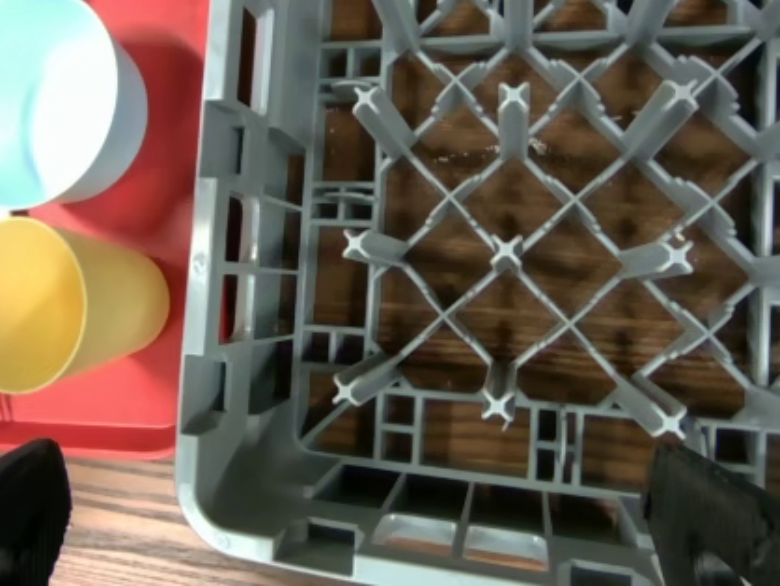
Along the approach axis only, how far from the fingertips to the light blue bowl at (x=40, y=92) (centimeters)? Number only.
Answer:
30.0
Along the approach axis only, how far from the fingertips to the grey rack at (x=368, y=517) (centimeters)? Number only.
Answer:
9.8
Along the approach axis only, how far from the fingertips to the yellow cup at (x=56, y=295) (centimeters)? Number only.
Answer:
20.5
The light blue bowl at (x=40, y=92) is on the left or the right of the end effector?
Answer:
left
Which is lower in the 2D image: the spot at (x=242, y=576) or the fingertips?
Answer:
the spot at (x=242, y=576)
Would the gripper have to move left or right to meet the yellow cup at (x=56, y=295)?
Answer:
left
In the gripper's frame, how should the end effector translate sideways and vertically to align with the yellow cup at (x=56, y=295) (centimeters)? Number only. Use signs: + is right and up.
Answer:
-15.9, -8.4
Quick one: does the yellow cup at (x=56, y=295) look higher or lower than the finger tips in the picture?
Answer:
higher
